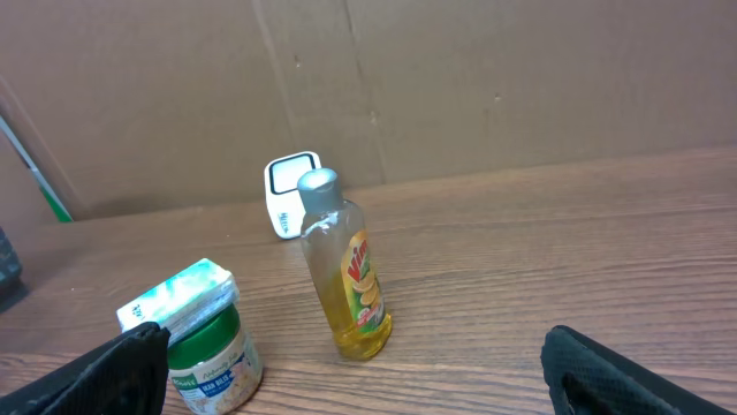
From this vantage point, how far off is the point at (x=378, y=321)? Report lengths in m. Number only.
0.320

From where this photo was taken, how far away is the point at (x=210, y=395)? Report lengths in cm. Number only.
29.0

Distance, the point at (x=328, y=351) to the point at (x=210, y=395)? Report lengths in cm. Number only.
10.3

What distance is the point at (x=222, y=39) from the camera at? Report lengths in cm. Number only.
60.9

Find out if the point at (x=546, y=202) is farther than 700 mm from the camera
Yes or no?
no

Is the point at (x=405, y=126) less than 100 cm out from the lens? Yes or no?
yes

